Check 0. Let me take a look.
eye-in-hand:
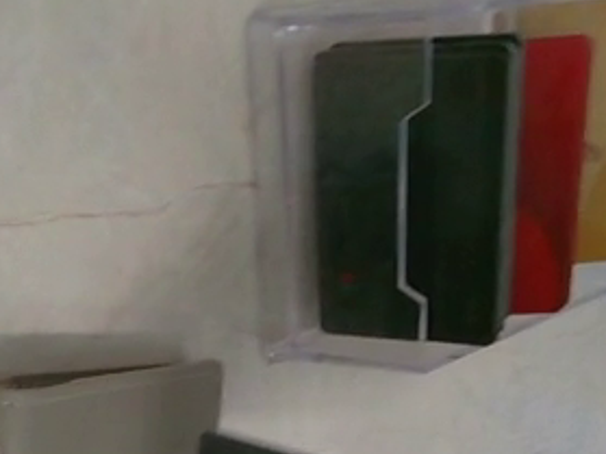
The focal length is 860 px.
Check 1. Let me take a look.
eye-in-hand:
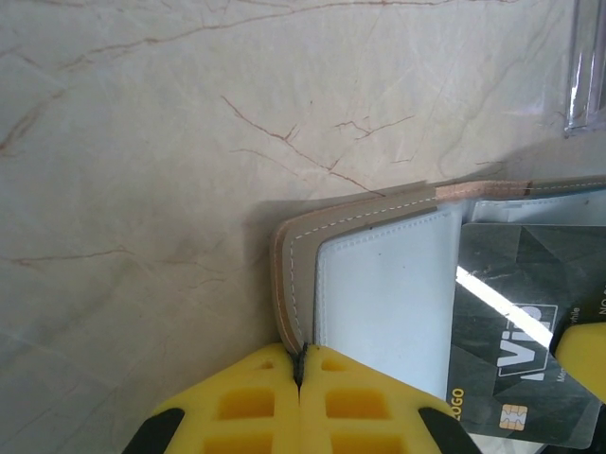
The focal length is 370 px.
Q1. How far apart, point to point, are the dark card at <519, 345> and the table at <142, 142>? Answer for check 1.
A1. 135 mm

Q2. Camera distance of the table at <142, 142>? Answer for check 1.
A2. 63 mm

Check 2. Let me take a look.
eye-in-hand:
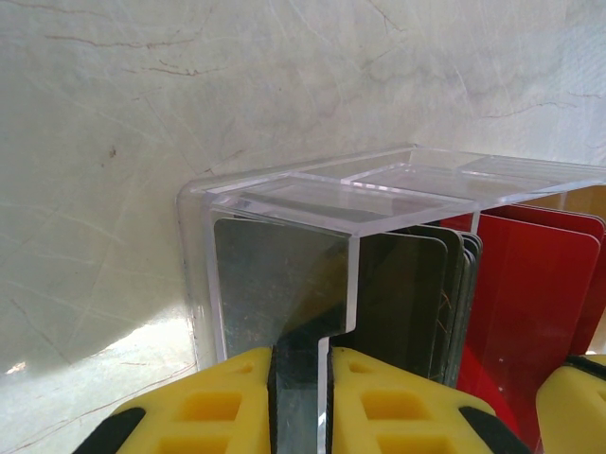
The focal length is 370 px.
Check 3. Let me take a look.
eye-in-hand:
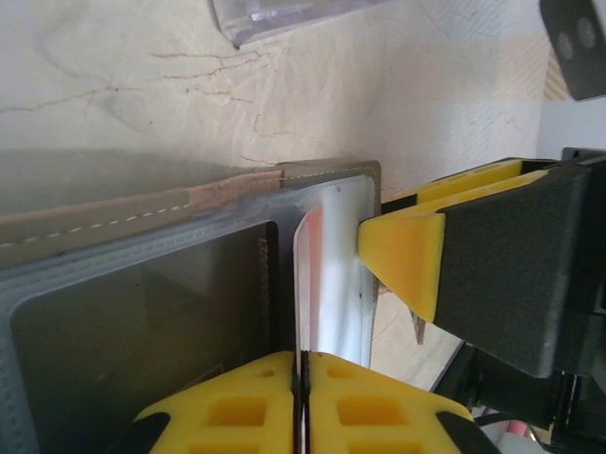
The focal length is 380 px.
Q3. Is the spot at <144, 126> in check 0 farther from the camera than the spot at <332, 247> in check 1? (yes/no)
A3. yes

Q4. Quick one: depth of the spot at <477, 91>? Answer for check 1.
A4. 113 mm

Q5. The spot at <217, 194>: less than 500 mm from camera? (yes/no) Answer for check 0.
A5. yes

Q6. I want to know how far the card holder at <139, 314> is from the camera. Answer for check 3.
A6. 78 mm

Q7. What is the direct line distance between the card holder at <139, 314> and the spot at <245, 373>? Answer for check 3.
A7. 25 mm

